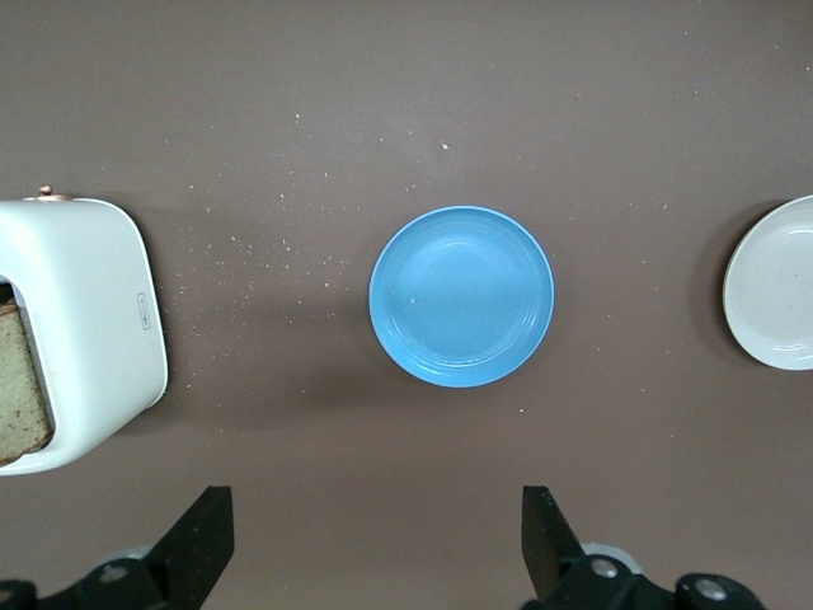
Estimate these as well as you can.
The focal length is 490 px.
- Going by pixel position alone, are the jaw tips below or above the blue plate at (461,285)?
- below
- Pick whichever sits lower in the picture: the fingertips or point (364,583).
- point (364,583)
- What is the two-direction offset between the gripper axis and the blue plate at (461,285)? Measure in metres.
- 0.065 metres to the right / 0.056 metres up
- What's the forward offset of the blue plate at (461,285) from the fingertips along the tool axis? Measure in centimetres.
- 38.3 centimetres
